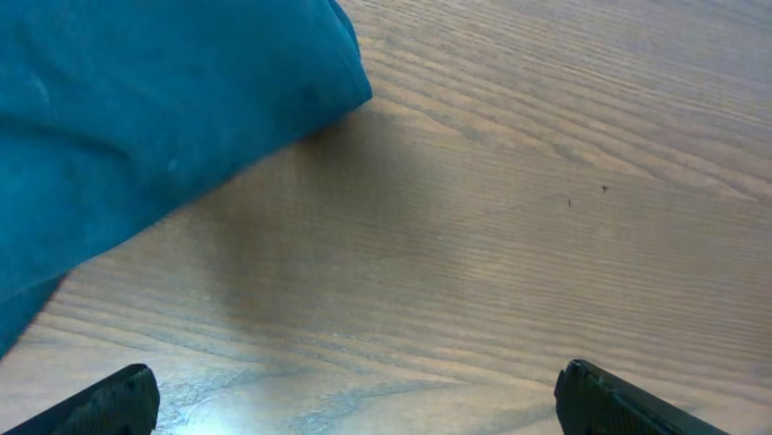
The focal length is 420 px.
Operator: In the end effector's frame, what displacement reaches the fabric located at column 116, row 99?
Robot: Left: 0.117 meters, up: 0.042 meters, forward: 0.141 meters.
